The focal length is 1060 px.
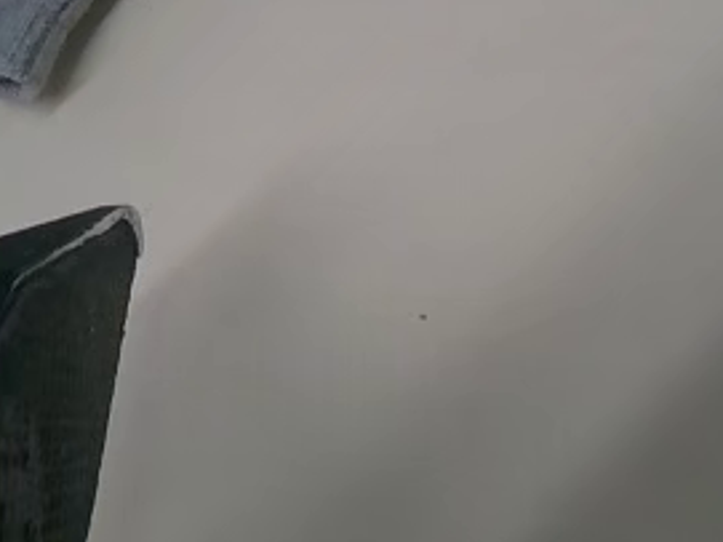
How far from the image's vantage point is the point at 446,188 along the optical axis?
0.121 metres

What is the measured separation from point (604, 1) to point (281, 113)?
42 mm

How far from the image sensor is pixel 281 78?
0.134 meters

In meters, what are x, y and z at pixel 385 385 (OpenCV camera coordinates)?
(0.003, 0.012, 0.114)

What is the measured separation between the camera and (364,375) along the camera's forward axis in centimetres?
11.5

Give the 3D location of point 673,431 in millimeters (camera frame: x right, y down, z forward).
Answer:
(30, 15, 103)

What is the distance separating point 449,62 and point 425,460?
48 mm

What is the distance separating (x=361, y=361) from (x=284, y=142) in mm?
31

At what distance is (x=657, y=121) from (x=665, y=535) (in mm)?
44

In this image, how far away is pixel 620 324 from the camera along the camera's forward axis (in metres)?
0.109

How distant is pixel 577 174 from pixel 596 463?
31mm

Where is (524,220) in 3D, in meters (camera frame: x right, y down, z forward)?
(0.018, -0.006, 0.116)

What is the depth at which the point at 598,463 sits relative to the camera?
10.5 centimetres

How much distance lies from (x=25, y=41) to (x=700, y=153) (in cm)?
8.7

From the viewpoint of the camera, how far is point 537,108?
12.1cm

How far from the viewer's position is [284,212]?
0.126 meters

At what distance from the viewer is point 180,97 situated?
138 mm

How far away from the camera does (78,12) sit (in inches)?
5.53
